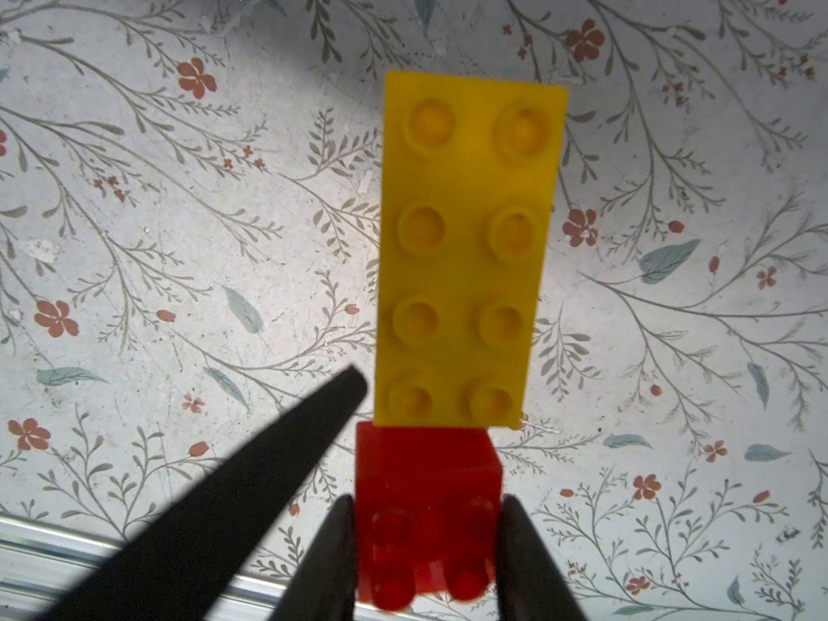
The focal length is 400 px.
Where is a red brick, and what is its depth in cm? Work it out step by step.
Pixel: (426, 497)
Endpoints: (355, 516), (497, 519)
Size in pixels = sqrt((497 - 355)^2 + (519 - 516)^2) = 142 px
Actual size ≈ 3.0 cm
Distance = focal length * actual size / size in pixels = 400 * 3.0 / 142 = 8.5 cm
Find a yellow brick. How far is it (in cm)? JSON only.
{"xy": [466, 249], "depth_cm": 7.5}
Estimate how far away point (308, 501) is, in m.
0.23
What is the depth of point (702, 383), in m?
0.23
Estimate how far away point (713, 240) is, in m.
0.21
